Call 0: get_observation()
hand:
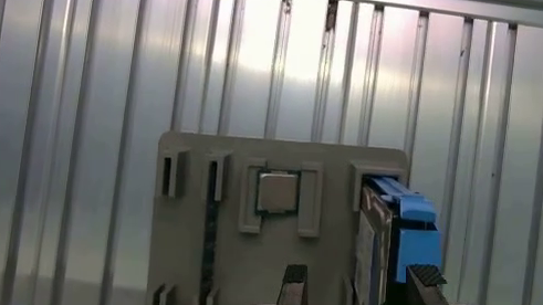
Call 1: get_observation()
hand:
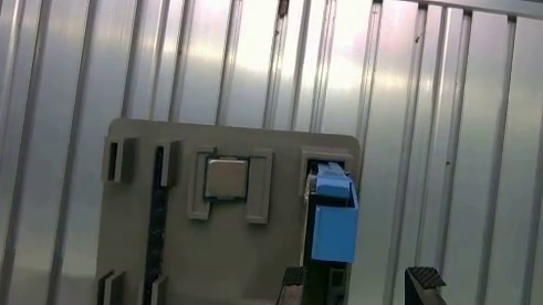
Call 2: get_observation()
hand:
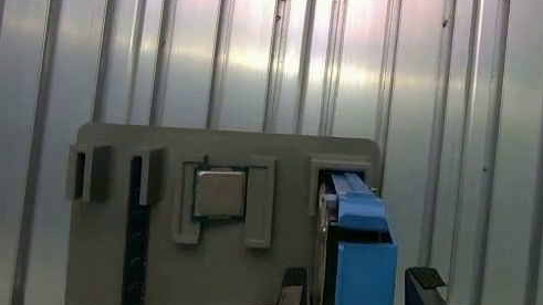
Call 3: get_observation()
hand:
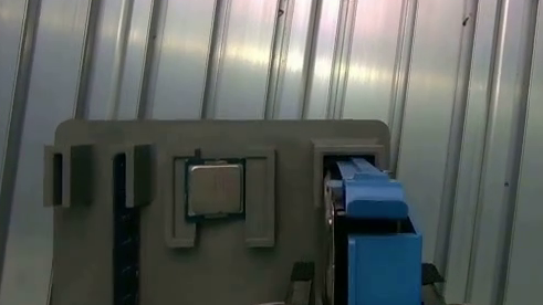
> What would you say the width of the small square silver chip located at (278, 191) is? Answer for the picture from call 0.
1.2 inches
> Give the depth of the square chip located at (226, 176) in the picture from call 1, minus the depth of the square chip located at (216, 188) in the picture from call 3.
3.5 inches
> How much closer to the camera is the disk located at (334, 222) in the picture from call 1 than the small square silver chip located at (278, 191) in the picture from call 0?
5.6 inches
